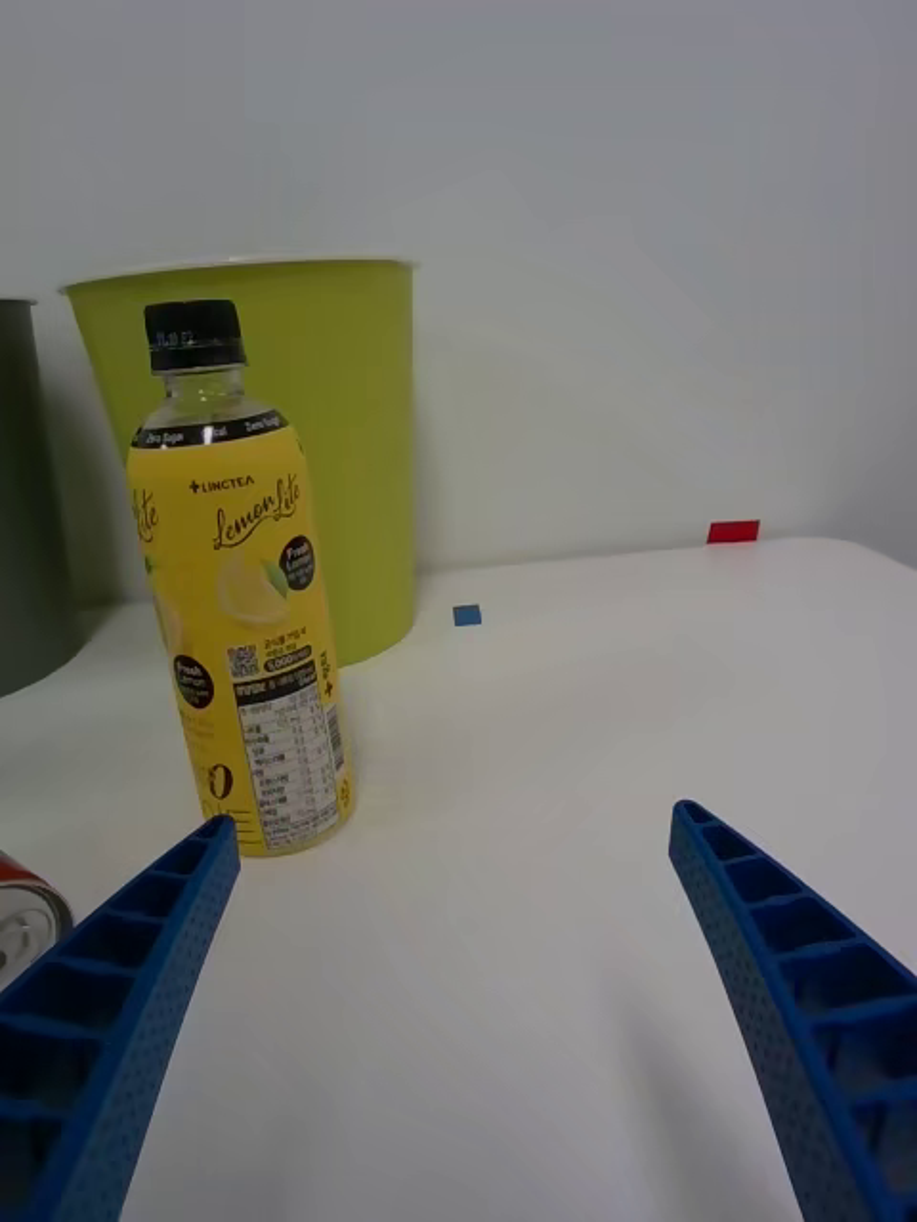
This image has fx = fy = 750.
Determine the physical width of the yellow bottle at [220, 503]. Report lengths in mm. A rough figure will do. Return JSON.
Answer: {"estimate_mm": 59}
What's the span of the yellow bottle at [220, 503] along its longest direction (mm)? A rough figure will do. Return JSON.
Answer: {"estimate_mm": 203}
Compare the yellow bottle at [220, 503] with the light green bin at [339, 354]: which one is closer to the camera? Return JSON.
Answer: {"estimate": "yellow bottle"}
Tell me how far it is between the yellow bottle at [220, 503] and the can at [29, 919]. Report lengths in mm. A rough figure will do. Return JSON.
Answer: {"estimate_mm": 144}
